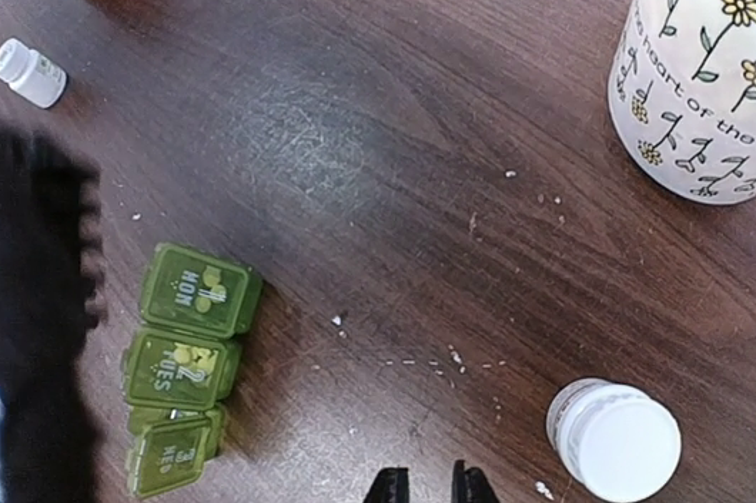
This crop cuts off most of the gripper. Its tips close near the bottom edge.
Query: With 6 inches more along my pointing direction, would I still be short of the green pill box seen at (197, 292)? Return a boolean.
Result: false
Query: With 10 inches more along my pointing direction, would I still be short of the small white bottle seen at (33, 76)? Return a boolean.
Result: false
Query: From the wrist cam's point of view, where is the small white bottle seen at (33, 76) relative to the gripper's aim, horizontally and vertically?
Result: 9.7 inches to the left, then 3.3 inches up
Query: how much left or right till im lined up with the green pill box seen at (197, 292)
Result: 3.1 inches to the left
